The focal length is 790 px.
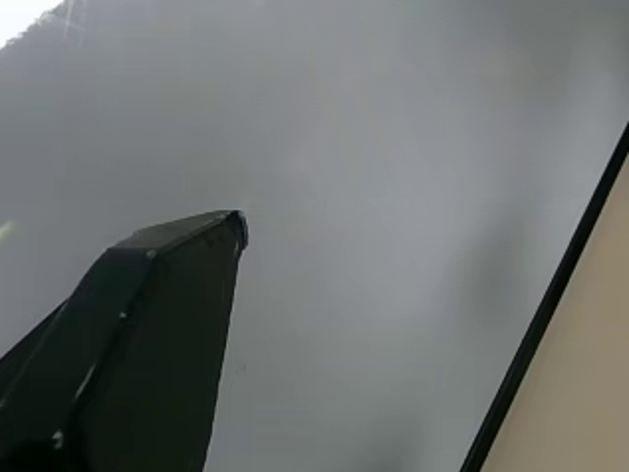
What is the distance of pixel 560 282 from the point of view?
18.2 cm

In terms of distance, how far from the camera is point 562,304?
0.600 feet

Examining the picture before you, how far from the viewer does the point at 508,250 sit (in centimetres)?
17.2

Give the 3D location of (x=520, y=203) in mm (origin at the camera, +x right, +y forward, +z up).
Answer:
(48, 177, 7)

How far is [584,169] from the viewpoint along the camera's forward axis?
0.630 feet

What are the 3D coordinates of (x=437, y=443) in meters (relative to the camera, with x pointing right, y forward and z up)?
(0.024, 0.153, -0.040)

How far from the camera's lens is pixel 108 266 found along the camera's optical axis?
7.9cm

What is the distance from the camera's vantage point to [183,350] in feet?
0.273

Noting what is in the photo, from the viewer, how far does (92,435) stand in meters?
0.066

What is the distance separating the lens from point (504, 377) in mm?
167

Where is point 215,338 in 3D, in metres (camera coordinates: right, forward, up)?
(-0.011, 0.095, -0.012)

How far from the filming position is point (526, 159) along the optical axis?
0.591 ft
